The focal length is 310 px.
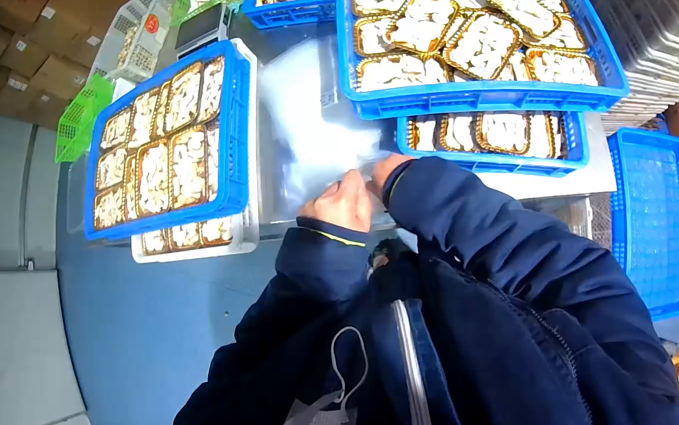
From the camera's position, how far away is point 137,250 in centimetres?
75.8

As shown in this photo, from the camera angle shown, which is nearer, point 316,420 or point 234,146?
point 316,420

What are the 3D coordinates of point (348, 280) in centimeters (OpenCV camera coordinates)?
(1.0, 7.9, 35.6)

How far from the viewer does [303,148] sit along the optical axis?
703 millimetres

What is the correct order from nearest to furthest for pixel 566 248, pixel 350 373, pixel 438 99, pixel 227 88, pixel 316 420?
pixel 316 420
pixel 350 373
pixel 566 248
pixel 438 99
pixel 227 88

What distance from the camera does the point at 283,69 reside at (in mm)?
772

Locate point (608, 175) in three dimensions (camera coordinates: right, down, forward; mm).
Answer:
(675, -107, 553)

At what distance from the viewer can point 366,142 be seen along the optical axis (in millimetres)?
685

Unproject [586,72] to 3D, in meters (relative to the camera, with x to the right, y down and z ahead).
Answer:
(0.541, -0.328, 0.471)

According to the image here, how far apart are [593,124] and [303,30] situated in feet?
2.776

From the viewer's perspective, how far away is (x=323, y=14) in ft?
2.491

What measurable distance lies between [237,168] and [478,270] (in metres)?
0.511

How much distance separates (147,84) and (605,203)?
155.7 cm

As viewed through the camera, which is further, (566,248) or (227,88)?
(227,88)

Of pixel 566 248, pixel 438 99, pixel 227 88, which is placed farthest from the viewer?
pixel 227 88

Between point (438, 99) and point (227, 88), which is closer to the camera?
point (438, 99)

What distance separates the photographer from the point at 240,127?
25.34 inches

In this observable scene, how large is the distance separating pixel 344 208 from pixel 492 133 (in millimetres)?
406

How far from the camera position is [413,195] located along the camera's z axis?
13.81 inches

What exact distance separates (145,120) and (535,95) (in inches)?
36.84

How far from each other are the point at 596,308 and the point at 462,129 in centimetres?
49.7

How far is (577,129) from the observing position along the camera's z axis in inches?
19.93

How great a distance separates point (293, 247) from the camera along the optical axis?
1.157 ft
